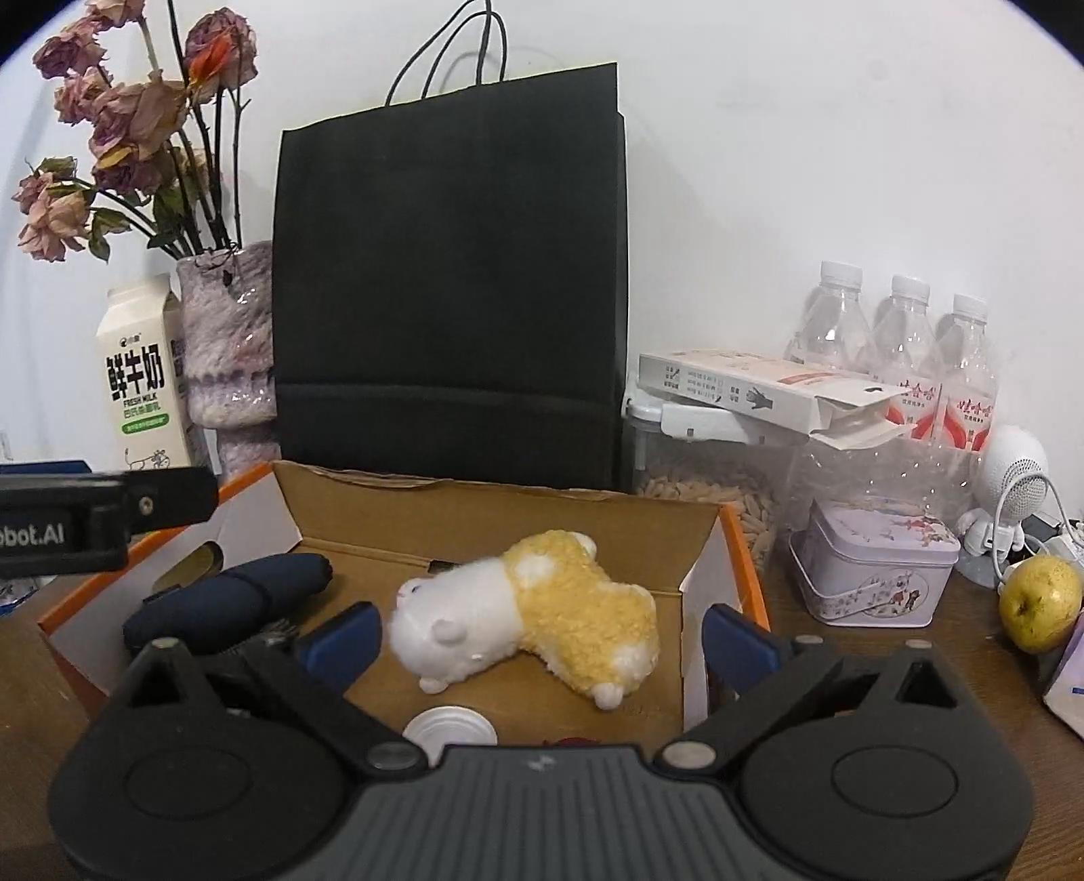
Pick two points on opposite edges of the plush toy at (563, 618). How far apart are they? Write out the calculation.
Physical size: about 12.9 cm
Edges: (397, 603), (657, 627)
Size in pixels = sqrt((657 - 397)^2 + (627 - 603)^2) = 261 px
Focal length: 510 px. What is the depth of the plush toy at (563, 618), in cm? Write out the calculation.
Depth = focal length * physical size / size in pixels = 510 * 12.9 / 261 = 25.2 cm
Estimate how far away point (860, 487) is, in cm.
32.3
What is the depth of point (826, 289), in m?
0.30
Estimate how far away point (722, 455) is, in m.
0.29
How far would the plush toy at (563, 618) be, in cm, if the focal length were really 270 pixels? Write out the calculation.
Depth = focal length * physical size / size in pixels = 270 * 12.9 / 261 = 13.3 cm
